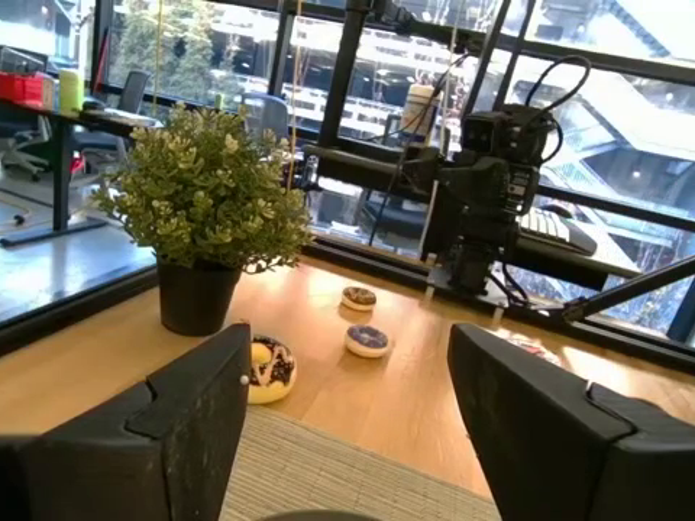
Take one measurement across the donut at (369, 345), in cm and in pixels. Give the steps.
Physical size ≈ 5.1 cm
Edge pixels: (345, 341), (390, 341)
Size in the image = 390 − 345 = 45 px
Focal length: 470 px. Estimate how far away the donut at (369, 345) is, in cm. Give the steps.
Distance = focal length × physical size ÷ size in the image = 470 × 5.1 ÷ 45 = 53.3 cm
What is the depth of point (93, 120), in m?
1.983
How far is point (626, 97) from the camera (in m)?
2.819
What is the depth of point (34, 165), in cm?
328.5
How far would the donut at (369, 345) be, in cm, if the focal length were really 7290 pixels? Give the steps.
Distance = focal length × physical size ÷ size in the image = 7290 × 5.1 ÷ 45 = 826.2 cm
